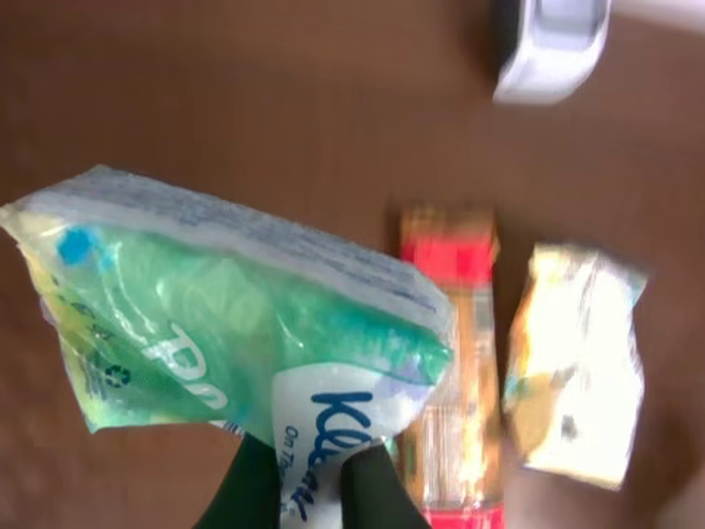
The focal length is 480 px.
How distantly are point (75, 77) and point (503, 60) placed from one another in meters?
0.395

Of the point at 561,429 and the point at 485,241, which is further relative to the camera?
the point at 485,241

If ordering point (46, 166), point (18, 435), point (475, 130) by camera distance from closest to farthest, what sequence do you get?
point (18, 435), point (46, 166), point (475, 130)

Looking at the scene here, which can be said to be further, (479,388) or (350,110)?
(350,110)

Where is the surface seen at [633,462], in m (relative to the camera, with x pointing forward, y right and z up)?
(0.479, 0.272, -0.192)

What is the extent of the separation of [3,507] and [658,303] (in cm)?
62.0

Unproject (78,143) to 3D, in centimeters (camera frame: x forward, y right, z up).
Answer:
(38.1, -22.9, 10.1)

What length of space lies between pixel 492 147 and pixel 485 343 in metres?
0.202

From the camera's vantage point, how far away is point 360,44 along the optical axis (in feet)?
1.536

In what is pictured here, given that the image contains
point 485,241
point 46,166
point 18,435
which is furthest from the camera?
point 485,241

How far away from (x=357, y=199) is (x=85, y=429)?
0.970 feet

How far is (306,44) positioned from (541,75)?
0.235 meters

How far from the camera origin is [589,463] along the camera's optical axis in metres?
0.403

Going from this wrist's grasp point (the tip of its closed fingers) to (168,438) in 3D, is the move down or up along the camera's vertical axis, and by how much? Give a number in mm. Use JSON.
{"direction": "down", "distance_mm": 104}

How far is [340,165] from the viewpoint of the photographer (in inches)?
17.41

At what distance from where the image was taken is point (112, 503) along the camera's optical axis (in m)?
0.349

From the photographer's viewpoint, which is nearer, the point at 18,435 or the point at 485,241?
the point at 18,435

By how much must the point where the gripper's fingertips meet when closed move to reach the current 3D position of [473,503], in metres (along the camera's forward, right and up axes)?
(0.289, 0.103, -0.155)

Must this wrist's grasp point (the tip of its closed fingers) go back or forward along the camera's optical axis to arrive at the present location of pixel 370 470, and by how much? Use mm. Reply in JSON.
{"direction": "back", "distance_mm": 23}

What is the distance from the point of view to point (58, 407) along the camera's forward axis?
348 mm

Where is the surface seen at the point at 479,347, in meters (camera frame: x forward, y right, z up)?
(0.412, 0.107, -0.070)

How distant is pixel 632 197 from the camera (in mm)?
530

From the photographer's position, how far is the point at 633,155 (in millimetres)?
540

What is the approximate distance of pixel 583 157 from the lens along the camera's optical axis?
52.1 centimetres

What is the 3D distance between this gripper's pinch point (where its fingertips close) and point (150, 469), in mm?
329

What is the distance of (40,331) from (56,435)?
81 millimetres

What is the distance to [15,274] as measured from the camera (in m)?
0.353
